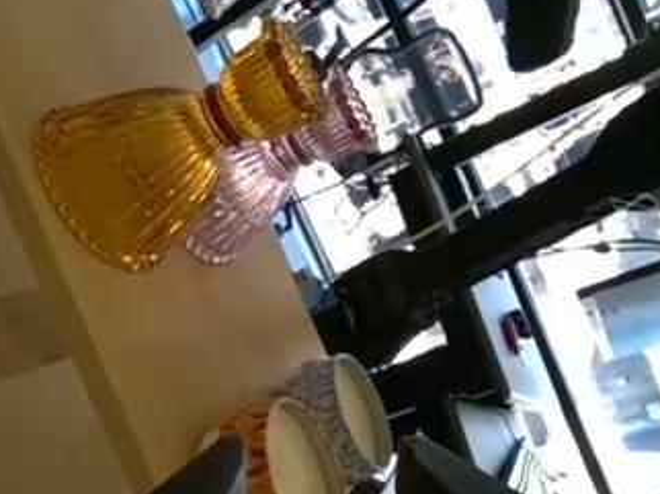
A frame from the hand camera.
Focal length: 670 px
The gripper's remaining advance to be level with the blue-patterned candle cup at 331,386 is 0.175 metres.
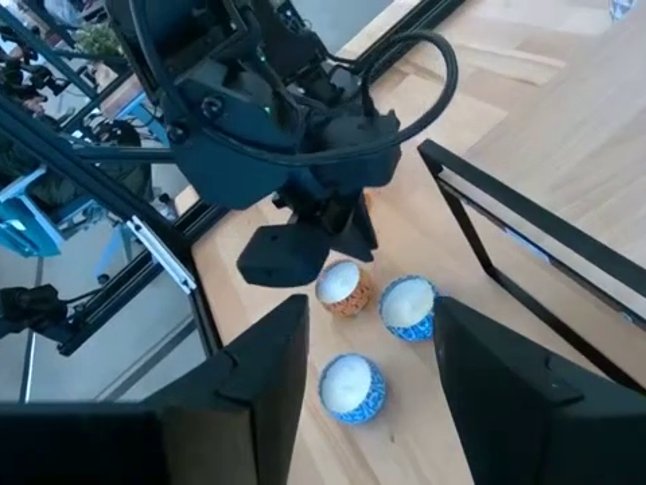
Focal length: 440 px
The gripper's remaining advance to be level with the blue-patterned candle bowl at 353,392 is 0.229 metres.
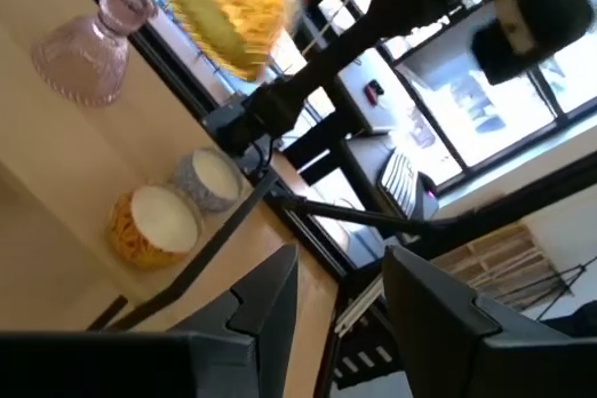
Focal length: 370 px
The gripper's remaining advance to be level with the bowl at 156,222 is 0.137 metres.
